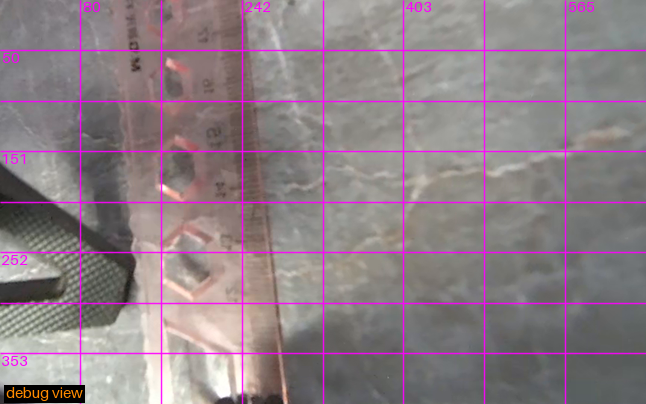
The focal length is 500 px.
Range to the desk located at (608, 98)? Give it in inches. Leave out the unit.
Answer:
3.2
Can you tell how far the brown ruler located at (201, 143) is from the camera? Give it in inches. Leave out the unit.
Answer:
4.2
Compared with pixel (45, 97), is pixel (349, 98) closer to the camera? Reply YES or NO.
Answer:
YES
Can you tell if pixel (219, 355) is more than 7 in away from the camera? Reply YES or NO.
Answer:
NO
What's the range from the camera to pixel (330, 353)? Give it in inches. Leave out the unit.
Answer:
4.0
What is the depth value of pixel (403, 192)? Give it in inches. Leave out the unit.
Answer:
3.7
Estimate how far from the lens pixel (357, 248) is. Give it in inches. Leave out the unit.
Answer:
3.9
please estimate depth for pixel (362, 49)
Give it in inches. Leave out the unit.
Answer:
3.7
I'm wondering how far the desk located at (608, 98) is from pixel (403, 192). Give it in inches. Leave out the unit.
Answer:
1.3
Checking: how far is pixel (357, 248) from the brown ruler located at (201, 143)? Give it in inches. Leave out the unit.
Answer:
1.5
